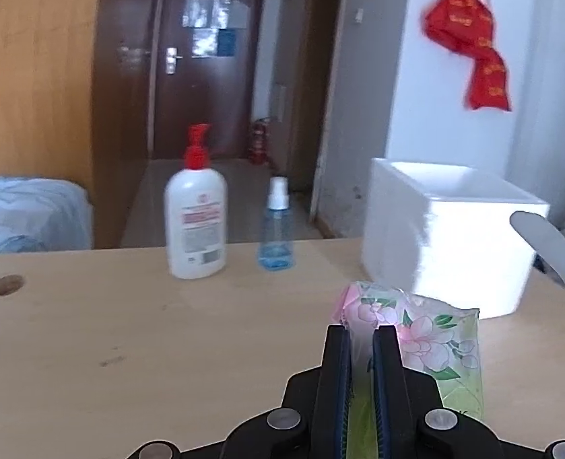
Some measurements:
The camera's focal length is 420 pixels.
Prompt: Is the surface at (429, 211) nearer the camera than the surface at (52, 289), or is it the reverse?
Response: the surface at (429, 211)

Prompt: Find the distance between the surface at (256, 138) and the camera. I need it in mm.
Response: approx. 4074 millimetres

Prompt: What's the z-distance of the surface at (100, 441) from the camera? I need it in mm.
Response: approx. 292 millimetres

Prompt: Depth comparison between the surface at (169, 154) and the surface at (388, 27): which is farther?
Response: the surface at (169, 154)

